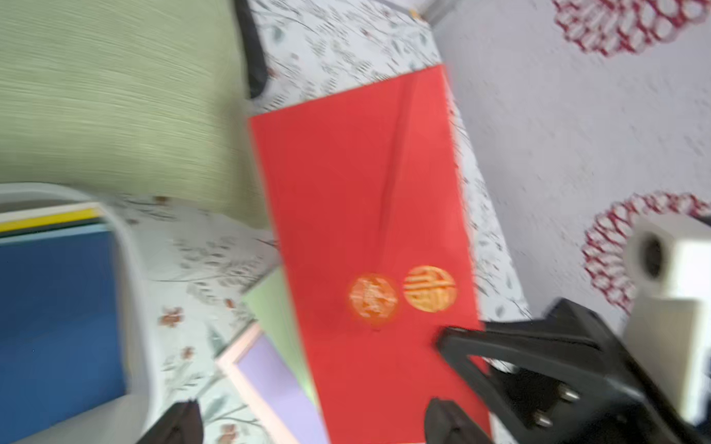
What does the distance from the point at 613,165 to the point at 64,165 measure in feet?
2.124

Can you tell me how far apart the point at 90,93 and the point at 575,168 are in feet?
2.070

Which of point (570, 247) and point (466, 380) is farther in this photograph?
point (570, 247)

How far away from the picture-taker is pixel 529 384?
0.185m

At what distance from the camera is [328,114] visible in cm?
17.6

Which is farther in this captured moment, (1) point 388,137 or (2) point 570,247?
(2) point 570,247

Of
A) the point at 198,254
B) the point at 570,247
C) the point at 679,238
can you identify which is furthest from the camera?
the point at 570,247

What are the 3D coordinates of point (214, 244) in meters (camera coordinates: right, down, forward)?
(-0.124, 0.018, 0.291)

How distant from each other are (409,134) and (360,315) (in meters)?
0.093

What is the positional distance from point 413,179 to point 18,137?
0.189 meters

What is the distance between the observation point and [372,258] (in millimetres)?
182

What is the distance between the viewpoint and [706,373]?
158 mm

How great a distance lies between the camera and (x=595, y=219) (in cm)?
56.5

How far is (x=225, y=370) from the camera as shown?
266mm

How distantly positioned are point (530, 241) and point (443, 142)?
0.529 metres

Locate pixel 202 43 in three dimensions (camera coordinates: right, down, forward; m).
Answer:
(-0.107, -0.116, 0.231)

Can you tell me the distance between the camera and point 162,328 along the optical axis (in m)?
0.246

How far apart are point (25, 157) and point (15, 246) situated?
0.043m

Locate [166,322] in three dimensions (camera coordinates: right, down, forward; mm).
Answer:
(-144, 71, 249)

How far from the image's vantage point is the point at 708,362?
156mm

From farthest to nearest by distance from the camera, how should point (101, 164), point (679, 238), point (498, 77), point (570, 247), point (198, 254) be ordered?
point (498, 77) > point (570, 247) > point (198, 254) > point (101, 164) > point (679, 238)

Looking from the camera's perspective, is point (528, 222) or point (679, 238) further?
point (528, 222)

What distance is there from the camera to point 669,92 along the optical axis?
19.64 inches
